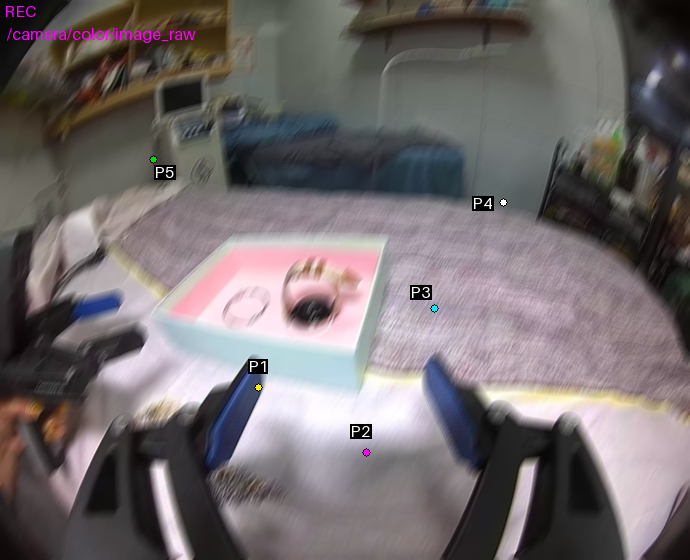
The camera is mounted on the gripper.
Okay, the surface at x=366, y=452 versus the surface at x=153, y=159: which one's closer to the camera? The surface at x=366, y=452
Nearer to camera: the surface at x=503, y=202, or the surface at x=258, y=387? The surface at x=258, y=387
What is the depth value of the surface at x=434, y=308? 9.6 in
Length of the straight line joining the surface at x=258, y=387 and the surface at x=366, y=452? 3.4 in
